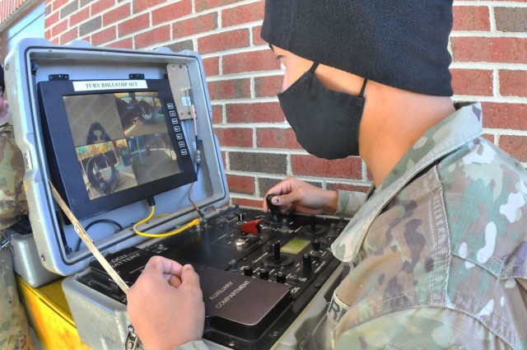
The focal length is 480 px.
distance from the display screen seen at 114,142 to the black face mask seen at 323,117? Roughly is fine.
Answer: 45 cm
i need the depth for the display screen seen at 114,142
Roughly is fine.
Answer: 97 cm
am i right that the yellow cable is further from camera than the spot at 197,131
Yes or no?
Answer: no
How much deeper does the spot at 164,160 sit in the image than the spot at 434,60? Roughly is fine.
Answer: 37 cm
